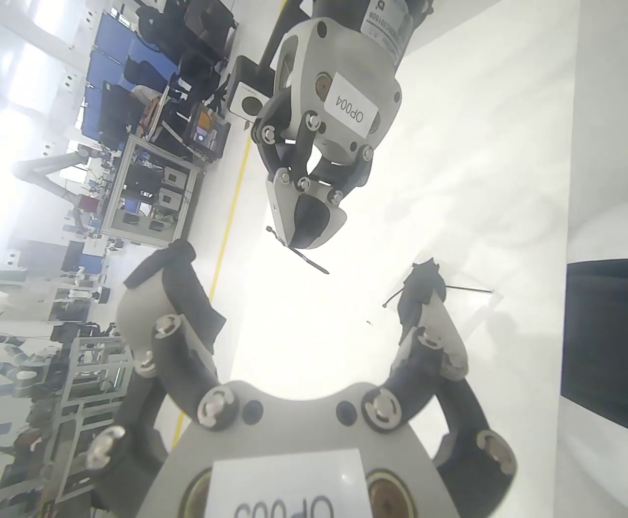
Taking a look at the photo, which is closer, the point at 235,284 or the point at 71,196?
the point at 235,284

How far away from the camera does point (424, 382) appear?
0.068 m

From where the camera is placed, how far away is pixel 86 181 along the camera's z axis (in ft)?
9.370

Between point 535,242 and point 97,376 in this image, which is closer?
point 535,242

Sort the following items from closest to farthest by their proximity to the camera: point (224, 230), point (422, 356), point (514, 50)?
point (422, 356)
point (514, 50)
point (224, 230)

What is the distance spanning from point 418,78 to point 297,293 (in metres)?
0.474

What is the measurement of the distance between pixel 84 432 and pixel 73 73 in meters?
5.520

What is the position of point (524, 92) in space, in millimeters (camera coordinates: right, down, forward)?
(290, -214, 285)

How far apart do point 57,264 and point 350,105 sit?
653.0cm

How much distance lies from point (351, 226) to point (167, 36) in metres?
4.059

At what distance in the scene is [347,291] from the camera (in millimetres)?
408

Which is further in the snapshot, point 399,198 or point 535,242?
point 399,198

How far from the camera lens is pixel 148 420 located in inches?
2.48

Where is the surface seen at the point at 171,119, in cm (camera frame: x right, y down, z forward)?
(-160.4, -169.4, 270.1)

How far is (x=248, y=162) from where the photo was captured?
2293mm

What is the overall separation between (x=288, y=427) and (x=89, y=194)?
3764mm

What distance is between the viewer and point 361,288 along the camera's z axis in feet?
1.279

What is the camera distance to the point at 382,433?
0.055m

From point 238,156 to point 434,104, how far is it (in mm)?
2518

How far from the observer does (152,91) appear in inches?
111.76

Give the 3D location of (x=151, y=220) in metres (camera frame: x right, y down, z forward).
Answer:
(-1.980, -0.484, 2.878)

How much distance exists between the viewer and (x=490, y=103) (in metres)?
0.310

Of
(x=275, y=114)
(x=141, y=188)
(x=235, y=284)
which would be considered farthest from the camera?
(x=141, y=188)
